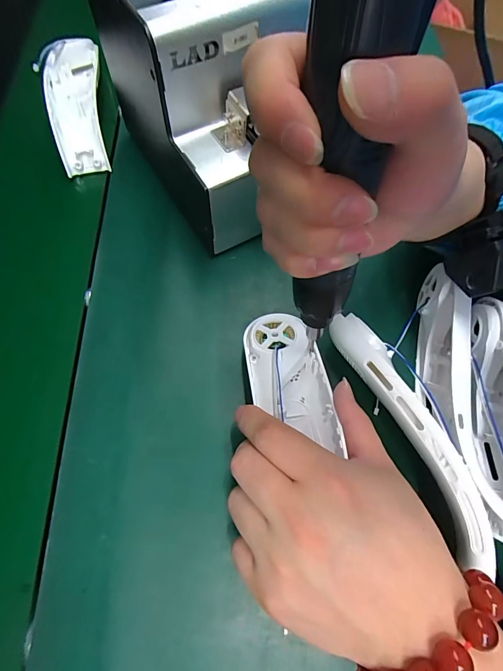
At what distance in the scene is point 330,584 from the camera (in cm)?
15.6

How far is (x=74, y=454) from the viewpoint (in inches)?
9.56

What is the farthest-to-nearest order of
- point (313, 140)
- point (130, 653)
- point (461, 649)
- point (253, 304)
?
point (253, 304) > point (130, 653) > point (461, 649) > point (313, 140)

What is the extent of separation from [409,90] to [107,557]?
28.1 centimetres

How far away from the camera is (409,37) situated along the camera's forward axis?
0.361 feet

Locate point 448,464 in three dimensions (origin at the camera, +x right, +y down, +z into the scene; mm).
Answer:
(114, 74, 203)

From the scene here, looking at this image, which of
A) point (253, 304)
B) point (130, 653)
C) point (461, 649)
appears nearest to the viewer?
point (461, 649)

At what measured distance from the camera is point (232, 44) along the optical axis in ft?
0.734

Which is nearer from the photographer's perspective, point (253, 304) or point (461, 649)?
point (461, 649)

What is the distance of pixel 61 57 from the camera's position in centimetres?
37.0

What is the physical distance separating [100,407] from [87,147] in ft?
0.853

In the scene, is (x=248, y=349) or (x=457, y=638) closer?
(x=457, y=638)

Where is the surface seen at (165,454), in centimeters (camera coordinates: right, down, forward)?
(-6.1, 8.4, 25.0)

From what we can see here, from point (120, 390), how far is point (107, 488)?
0.067 metres

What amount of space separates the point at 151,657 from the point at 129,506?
8.3cm

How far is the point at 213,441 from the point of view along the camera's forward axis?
0.255 metres

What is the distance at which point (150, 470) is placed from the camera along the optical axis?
246mm

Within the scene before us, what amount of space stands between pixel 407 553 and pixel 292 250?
0.147 meters

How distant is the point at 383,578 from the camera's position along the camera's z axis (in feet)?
0.514

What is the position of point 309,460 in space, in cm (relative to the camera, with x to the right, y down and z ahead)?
(2.9, 6.3, 17.8)

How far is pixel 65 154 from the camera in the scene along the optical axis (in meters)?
0.341

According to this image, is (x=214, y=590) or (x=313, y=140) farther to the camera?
(x=214, y=590)

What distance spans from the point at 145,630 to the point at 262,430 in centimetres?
14.7
